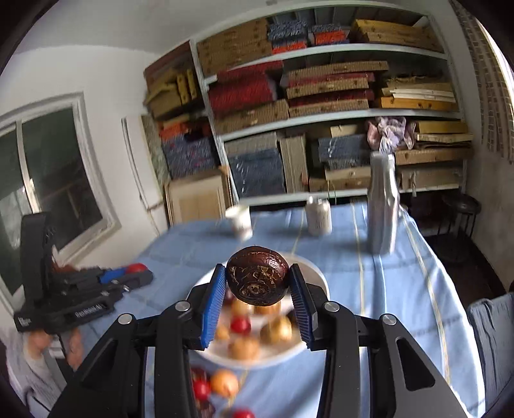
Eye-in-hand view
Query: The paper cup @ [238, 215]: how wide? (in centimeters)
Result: 5.7 cm
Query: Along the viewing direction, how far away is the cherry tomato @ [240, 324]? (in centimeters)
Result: 27.0 cm
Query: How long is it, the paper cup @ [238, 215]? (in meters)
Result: 0.104 m
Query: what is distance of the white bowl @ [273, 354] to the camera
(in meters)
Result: 0.224 m
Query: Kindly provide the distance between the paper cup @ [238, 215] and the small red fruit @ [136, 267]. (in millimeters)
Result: 371 mm
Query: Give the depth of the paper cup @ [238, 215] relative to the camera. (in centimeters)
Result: 54.4 cm
